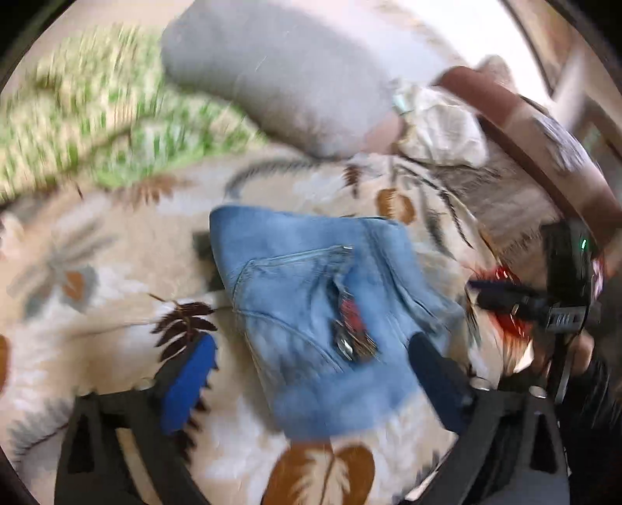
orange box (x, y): no orange box visible
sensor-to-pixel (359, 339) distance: 181 millimetres
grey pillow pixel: (280, 77)
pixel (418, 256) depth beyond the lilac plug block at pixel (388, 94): lilac plug block not visible
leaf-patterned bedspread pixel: (117, 241)
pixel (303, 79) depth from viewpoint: 371 millimetres
